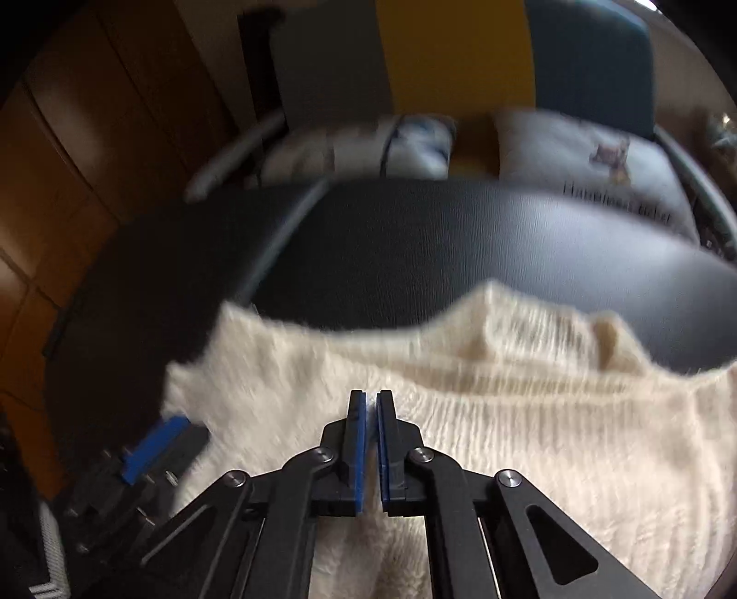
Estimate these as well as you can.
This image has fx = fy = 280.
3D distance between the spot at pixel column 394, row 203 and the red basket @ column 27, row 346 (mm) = no red basket in view
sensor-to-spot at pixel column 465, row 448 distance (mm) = 130
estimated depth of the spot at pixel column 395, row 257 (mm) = 258
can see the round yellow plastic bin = no
